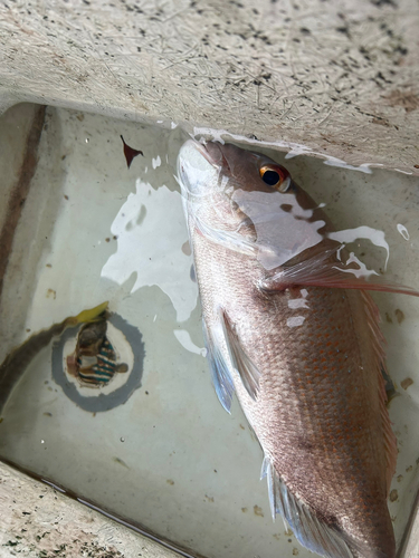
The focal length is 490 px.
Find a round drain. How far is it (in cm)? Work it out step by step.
Position in the image: (100, 363)
Edges: (67, 396), (133, 326)
Apparent size = √((133 - 67)² + (396 - 326)²) = 96 px
Real size ≈ 7.2 cm
Depth = focal length × real size / apparent size = 490 × 7.2 / 96 = 36.8 cm
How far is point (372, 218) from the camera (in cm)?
29.7
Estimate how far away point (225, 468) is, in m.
0.340
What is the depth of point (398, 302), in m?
0.299
